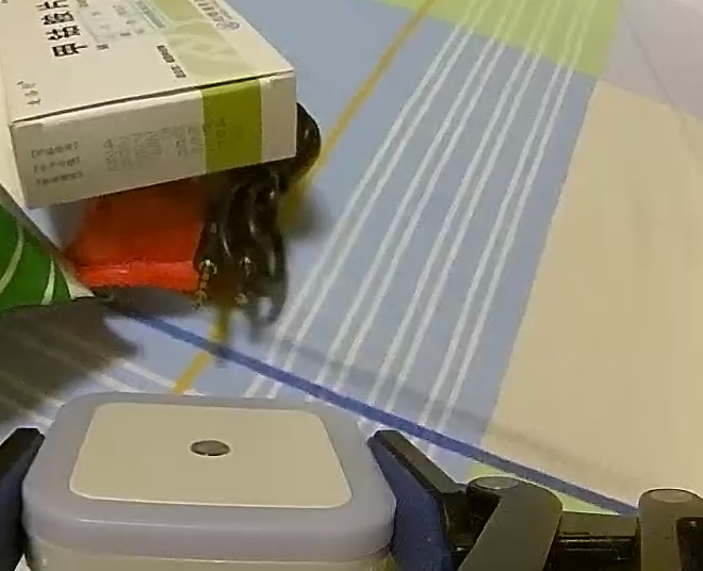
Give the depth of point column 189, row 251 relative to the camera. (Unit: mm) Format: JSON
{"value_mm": 194}
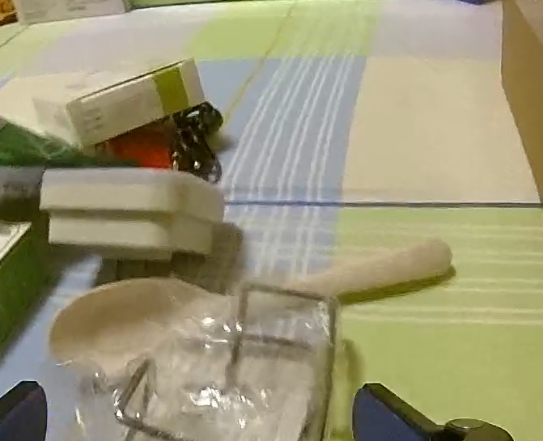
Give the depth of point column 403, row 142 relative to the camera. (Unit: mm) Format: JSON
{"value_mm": 304}
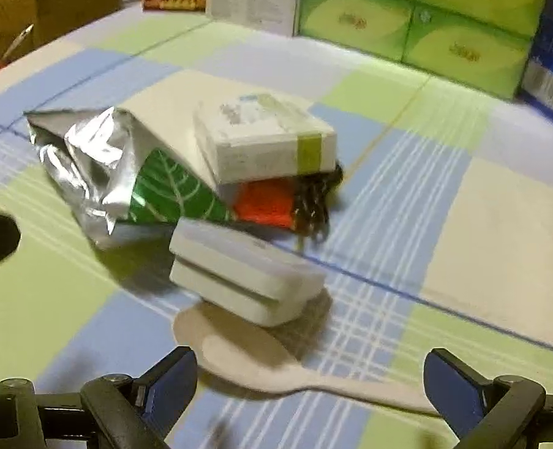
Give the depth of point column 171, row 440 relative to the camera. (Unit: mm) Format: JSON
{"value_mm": 169}
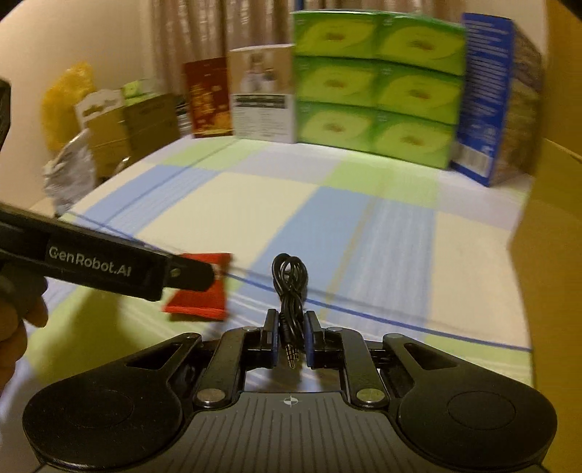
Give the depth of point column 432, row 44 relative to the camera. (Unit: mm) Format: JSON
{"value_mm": 248}
